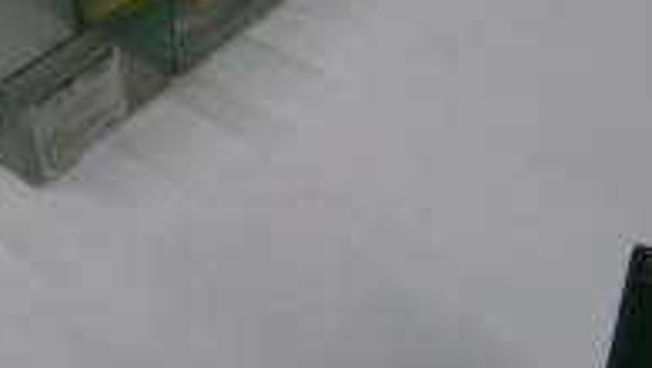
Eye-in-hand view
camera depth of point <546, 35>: 27.3 cm.
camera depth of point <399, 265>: 19.8 cm.
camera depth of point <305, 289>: 19.0 cm.
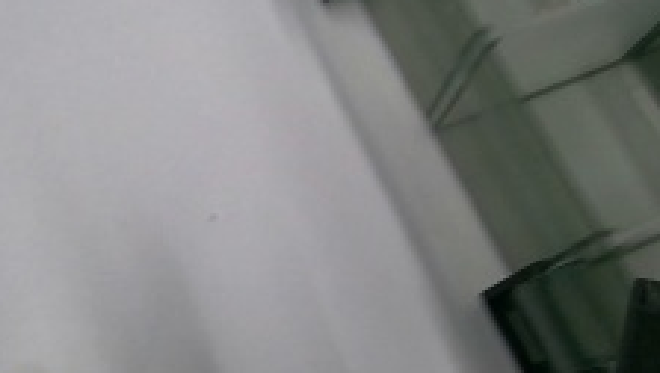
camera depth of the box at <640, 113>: 19.3 cm.
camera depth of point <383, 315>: 16.1 cm.
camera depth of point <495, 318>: 16.0 cm.
